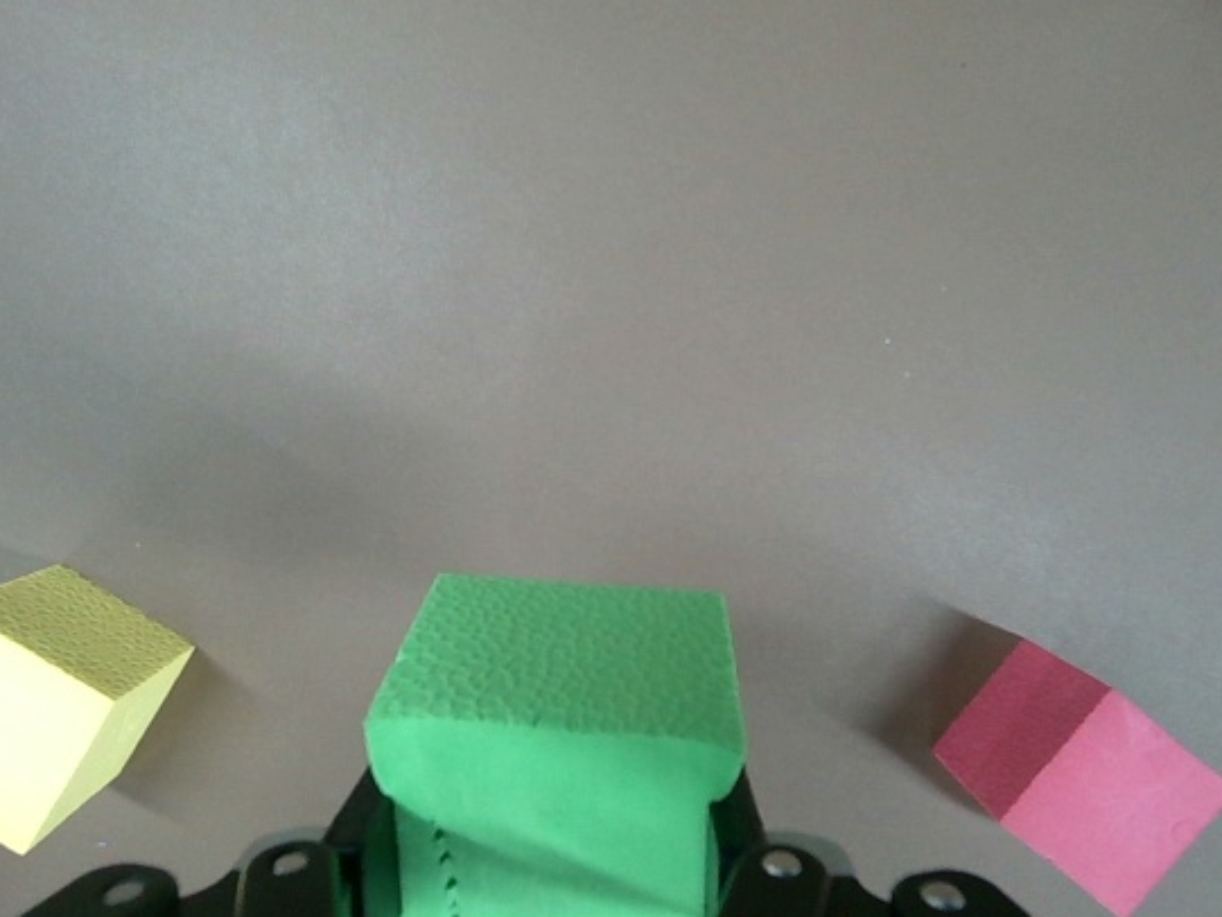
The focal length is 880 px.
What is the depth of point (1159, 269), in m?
0.330
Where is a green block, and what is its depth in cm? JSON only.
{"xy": [556, 737], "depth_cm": 13.2}
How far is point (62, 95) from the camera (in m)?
0.310
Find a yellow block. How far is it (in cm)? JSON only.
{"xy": [35, 683], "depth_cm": 27.5}
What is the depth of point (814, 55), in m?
0.316
